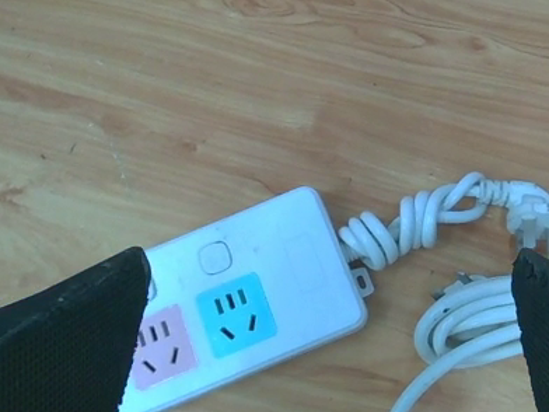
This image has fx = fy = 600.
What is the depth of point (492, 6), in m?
0.37
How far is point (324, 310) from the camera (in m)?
0.30
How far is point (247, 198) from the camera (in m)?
0.35
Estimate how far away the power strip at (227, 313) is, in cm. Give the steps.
Actual size: about 7.7 cm
Endpoints: (193, 232), (252, 373)
Size in pixels = sqrt((252 - 193)^2 + (373 - 232)^2) = 153 px
Distance from the camera = focal length * actual size / size in pixels = 600 * 7.7 / 153 = 30.2 cm
